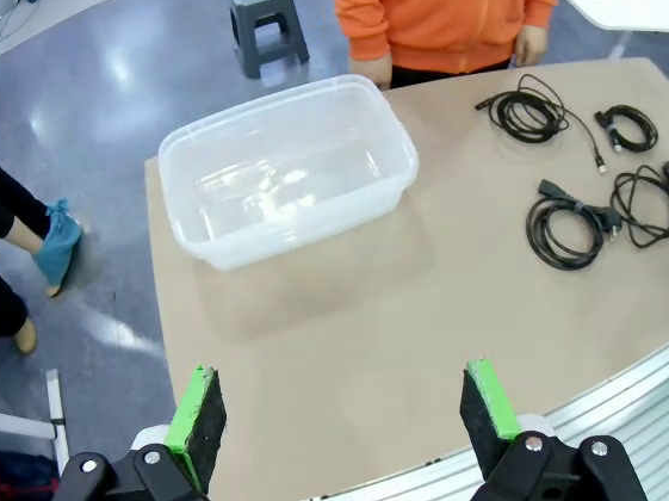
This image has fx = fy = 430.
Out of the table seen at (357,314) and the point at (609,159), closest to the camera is the table seen at (357,314).
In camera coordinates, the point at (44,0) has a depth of 2.838 metres.
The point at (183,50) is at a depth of 2.226 metres.
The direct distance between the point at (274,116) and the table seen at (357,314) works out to 0.318 metres.
